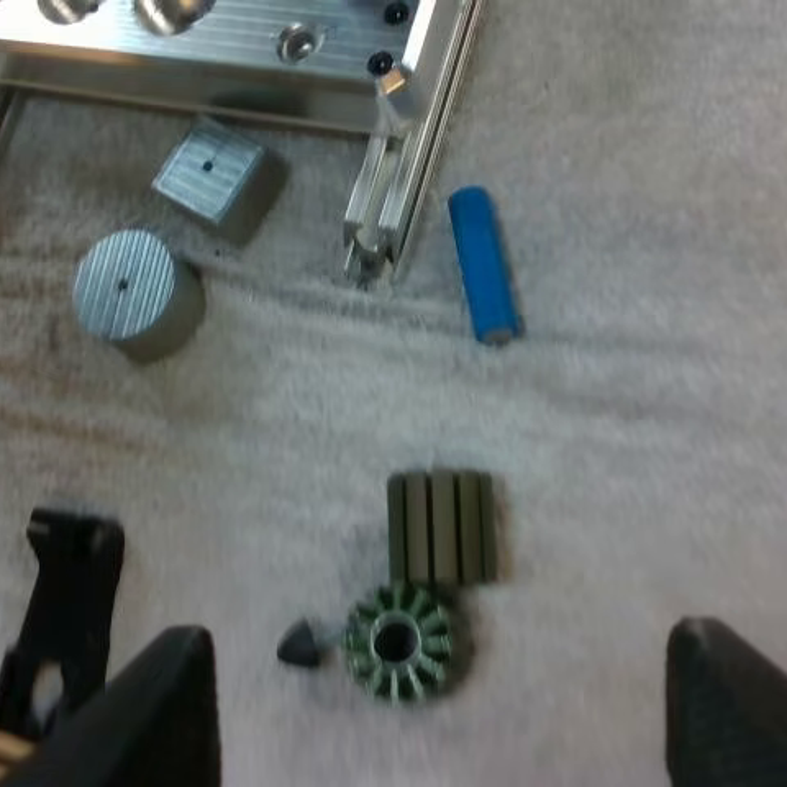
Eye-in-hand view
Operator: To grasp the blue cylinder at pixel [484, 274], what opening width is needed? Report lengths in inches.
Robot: 0.7 inches.
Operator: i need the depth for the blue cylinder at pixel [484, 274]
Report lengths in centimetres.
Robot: 40.1 centimetres.
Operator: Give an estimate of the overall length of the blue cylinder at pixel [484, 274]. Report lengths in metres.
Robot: 0.068 metres.
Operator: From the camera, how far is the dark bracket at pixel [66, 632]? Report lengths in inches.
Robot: 16.2 inches.
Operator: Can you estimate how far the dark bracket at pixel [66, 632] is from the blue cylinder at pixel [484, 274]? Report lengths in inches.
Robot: 8.8 inches.
